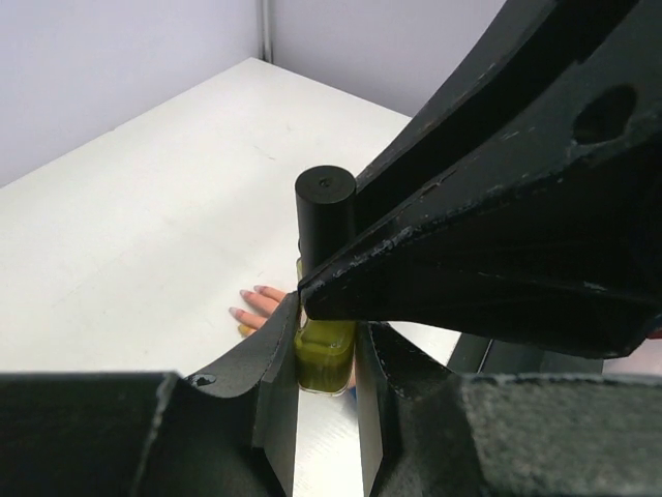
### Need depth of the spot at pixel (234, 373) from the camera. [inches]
roughly 3.1in

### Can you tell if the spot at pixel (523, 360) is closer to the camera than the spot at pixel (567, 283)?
no

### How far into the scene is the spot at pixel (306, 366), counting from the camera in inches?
roughly 4.8in

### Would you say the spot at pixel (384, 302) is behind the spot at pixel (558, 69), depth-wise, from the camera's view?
yes

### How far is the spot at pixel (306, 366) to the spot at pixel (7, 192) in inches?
roughly 28.1in

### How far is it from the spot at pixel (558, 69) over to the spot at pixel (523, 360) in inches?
roughly 19.2in

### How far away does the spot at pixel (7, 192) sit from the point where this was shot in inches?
roughly 24.4in

